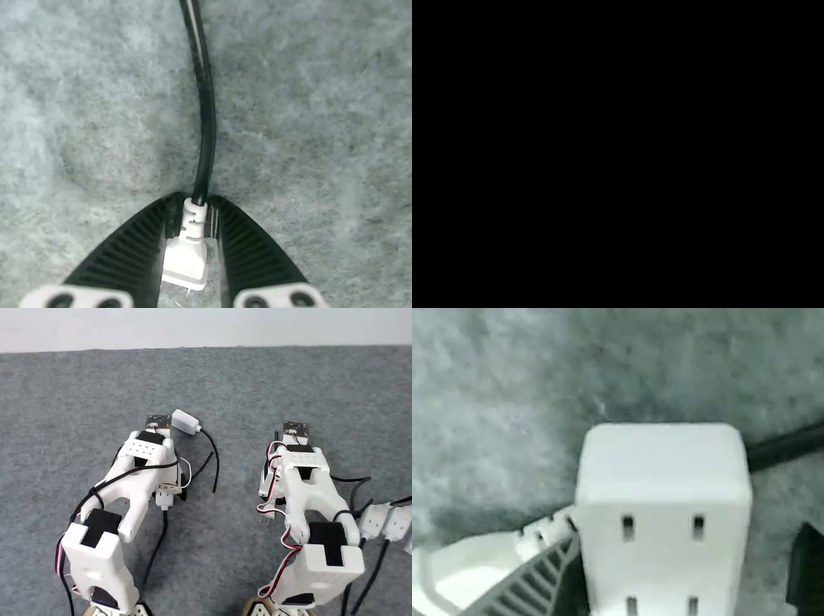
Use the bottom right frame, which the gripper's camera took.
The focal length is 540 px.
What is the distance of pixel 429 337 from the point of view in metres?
0.098

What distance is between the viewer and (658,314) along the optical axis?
0.090 m

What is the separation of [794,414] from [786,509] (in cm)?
2.3

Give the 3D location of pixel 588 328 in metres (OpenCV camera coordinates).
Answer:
(-0.005, -0.023, 0.093)

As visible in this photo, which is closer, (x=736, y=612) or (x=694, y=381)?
(x=694, y=381)

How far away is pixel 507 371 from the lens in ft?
0.328

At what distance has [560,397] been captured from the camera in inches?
4.00

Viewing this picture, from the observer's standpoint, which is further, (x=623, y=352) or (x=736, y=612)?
(x=736, y=612)

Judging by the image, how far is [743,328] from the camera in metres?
0.089

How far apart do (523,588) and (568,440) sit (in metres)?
0.029

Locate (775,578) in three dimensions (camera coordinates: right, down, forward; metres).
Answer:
(0.036, 0.027, 0.123)

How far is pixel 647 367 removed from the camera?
0.314 feet

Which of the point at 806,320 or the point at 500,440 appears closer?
the point at 806,320

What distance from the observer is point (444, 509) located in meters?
0.122

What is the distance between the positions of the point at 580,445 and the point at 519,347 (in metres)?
0.023

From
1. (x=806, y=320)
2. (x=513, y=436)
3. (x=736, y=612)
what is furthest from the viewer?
(x=736, y=612)

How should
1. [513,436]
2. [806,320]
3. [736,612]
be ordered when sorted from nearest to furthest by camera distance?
[806,320]
[513,436]
[736,612]

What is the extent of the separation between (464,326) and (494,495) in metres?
0.038

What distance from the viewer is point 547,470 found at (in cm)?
11.2

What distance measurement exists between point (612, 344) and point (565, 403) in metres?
0.015

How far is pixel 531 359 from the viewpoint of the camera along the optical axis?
98mm

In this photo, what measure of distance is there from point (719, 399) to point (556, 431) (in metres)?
0.032

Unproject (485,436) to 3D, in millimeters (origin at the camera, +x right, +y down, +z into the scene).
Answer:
(-26, -5, 109)
